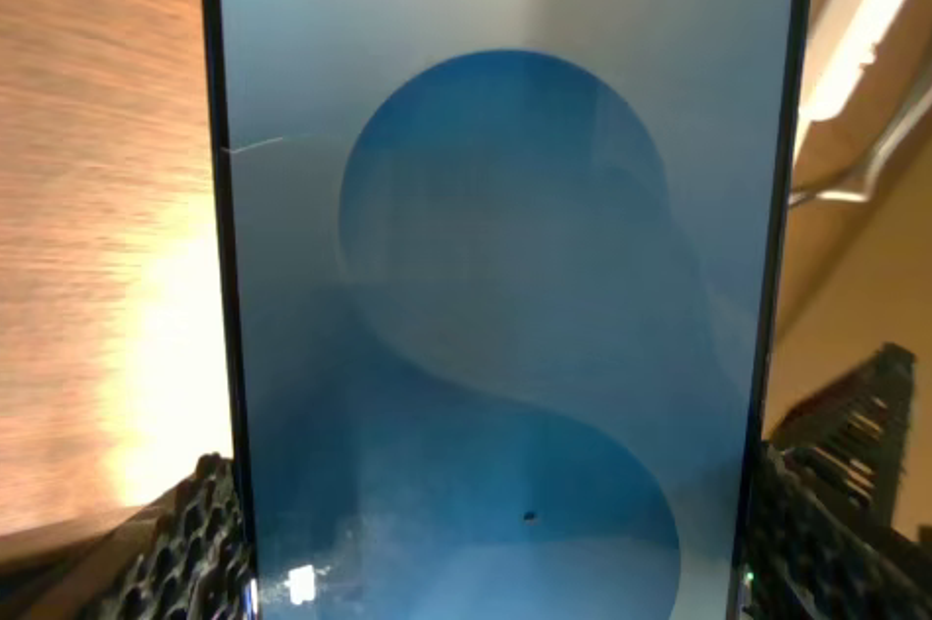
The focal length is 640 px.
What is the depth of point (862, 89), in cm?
53.4
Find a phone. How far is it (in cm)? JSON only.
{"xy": [505, 79], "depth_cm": 8.2}
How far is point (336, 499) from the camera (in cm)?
9.0
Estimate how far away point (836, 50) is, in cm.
42.2
